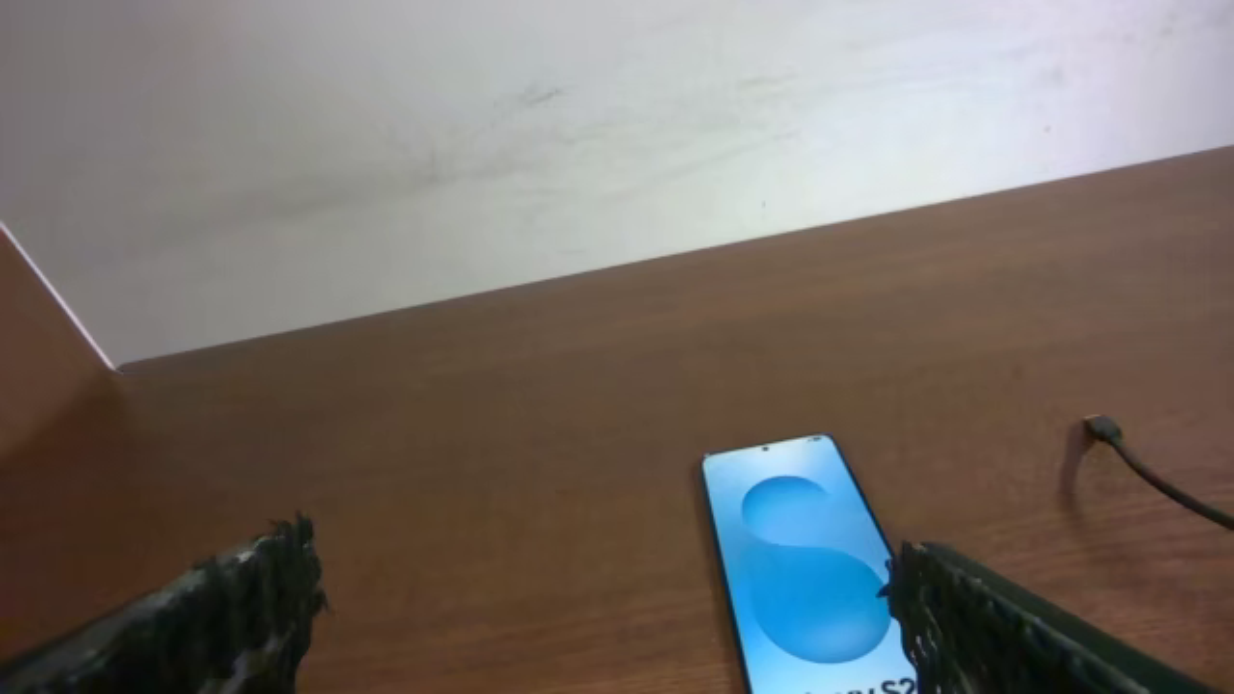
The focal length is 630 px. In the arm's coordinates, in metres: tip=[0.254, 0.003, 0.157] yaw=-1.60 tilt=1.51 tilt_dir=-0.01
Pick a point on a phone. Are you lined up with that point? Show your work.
Phone: at (799, 536)
Going straight down, the gripper lands: below the image
Error right in the image ≈ 0.053 m
Error up in the image ≈ 0.146 m
Image right, in the arm's axes = (cos(yaw), sin(yaw)) = (cos(-1.60), sin(-1.60)) = (-0.029, -1.000)
Image up, in the arm's axes = (-sin(yaw), cos(yaw)) = (1.000, -0.029)
Move = error right × image right + error up × image up = 0.053 × (-0.029, -1.000) + 0.146 × (1.000, -0.029) = (0.144, -0.057) m
Target = tip + move = (0.254, 0.003) + (0.144, -0.057) = (0.398, -0.054) m
Length of the move = √(0.144² + (-0.057)²) = 0.155 m
Lined up (within 0.02 m)? 0.155 ≥ 0.02, so no
